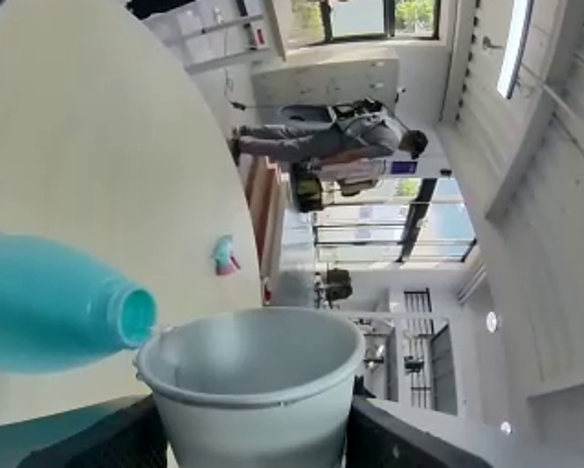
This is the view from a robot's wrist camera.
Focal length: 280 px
Give me the depth of pixel (248, 144).
2.67 meters, roughly.
Give me the depth of pixel (381, 200).
5.37 meters, roughly.
Give me the depth of pixel (111, 239).
0.24 meters, roughly.
Give me the depth of pixel (338, 226).
5.63 meters, roughly.
Give me the depth of pixel (116, 43).
0.24 meters, roughly.
Give me the depth of pixel (456, 382).
1.71 meters, roughly.
